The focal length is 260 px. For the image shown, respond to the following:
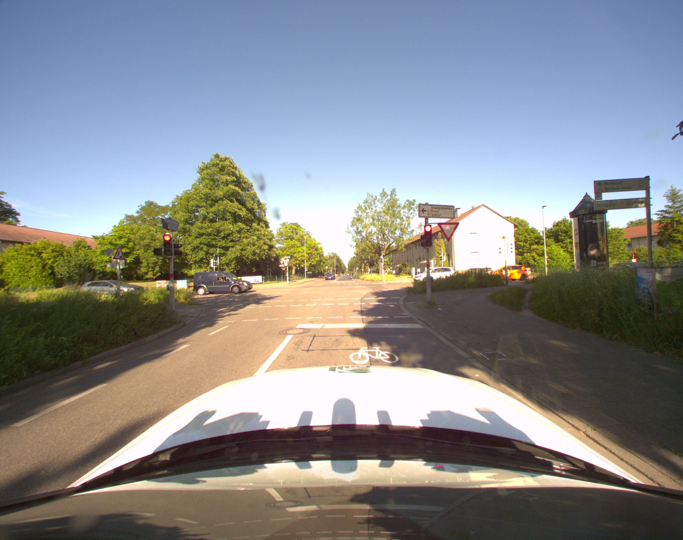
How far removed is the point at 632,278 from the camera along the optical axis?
5491mm

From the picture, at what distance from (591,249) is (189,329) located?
21061 millimetres

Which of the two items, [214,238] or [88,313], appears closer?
[88,313]

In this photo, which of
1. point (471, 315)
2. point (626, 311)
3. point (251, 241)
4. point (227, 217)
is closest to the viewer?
point (626, 311)

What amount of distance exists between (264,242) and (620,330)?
3105cm

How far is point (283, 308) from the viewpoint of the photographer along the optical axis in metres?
10.7

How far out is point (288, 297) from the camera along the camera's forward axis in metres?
15.0

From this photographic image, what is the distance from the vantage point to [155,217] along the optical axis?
162 feet

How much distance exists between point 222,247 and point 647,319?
110ft

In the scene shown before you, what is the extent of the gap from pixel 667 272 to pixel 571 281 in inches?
75.0

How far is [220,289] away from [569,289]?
66.6ft

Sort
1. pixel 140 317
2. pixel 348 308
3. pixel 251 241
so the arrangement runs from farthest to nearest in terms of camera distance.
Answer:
pixel 251 241 > pixel 348 308 > pixel 140 317

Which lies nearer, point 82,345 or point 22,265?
point 82,345

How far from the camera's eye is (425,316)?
26.2ft

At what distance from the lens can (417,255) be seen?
171 ft

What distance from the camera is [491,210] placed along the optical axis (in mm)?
36994

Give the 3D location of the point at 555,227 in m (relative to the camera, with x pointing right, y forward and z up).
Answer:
(28.51, 34.83, 5.56)

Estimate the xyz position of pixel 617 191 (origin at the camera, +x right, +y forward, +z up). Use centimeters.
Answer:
(554, 522, 156)

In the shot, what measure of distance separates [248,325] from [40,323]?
13.1 ft

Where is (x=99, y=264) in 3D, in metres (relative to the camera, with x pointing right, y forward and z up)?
(-35.74, 37.07, 0.61)

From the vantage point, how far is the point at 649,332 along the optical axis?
4336mm

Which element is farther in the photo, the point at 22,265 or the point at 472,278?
the point at 22,265

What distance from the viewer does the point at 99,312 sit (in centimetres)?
589
